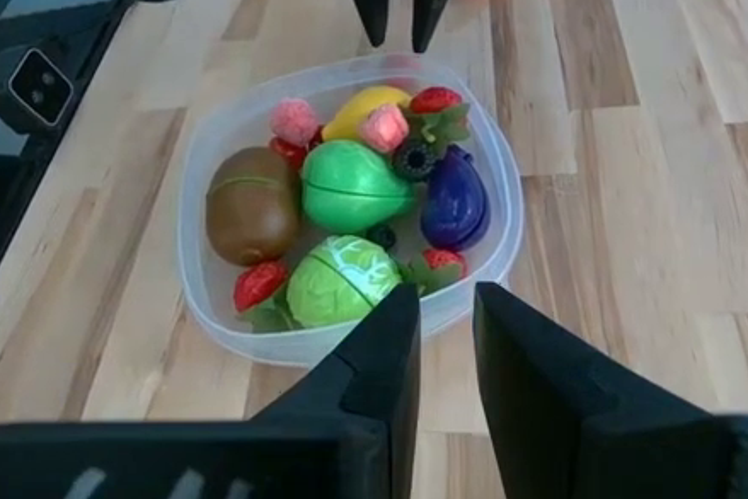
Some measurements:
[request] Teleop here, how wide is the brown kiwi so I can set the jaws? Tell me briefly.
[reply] A gripper closing on the brown kiwi needs an opening of about 4.8 centimetres.
